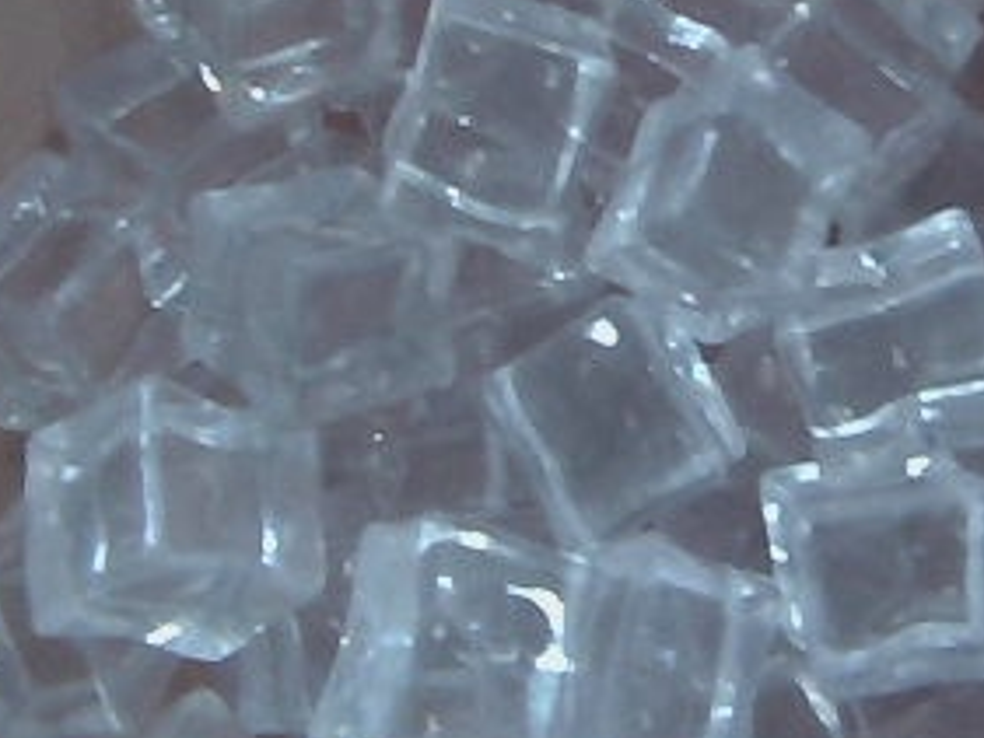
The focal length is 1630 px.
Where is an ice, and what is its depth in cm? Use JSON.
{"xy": [173, 536], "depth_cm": 16.7}
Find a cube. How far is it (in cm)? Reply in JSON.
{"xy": [891, 554], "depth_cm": 17.6}
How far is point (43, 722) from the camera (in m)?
0.169
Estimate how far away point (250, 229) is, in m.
0.176
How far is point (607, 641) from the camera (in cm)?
17.5
